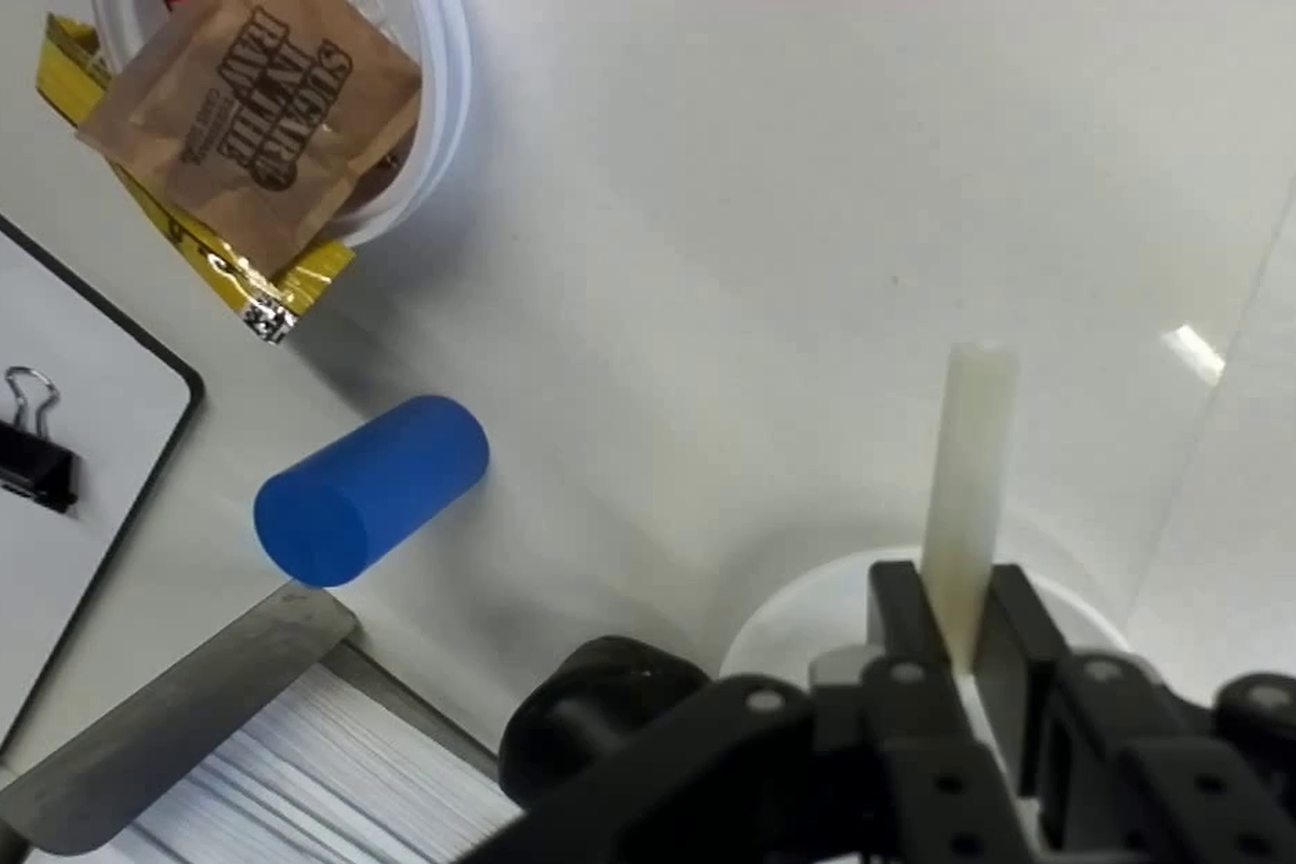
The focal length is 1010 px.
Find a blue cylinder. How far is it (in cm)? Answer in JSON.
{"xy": [355, 498], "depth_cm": 23.5}
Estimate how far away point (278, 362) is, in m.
0.295
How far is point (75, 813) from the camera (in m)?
0.230
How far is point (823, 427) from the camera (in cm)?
26.7
